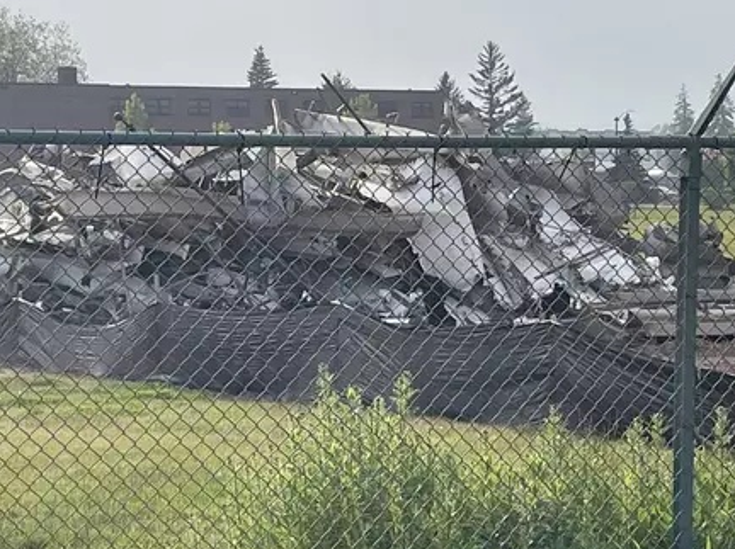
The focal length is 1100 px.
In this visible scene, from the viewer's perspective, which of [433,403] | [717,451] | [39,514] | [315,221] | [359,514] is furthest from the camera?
[315,221]

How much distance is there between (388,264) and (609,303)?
247 centimetres

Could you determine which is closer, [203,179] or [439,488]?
[439,488]

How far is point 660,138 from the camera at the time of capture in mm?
3746

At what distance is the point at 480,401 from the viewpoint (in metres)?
8.47

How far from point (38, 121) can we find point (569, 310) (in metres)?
45.5

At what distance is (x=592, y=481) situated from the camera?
421 cm

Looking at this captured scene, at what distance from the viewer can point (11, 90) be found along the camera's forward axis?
5259 cm

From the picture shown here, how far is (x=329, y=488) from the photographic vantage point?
3.92 meters

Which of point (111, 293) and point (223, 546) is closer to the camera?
point (223, 546)

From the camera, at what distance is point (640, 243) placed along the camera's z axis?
1231 cm

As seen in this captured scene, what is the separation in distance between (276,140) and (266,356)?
6.20 meters

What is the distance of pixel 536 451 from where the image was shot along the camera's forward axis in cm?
440

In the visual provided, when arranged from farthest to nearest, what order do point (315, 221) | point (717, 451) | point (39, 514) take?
point (315, 221), point (39, 514), point (717, 451)

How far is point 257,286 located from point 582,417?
4.73 meters

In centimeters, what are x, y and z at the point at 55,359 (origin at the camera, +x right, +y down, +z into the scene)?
(-301, 82, 1048)

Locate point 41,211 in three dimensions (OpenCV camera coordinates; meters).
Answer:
(-3.74, -0.72, 12.41)

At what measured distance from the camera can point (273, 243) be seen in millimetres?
11127

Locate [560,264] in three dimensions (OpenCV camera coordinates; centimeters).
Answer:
(194, -11, 1112)

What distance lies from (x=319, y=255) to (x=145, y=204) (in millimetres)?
1928

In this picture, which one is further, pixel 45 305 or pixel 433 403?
pixel 45 305

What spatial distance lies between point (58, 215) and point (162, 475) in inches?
245

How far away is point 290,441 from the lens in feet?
14.0
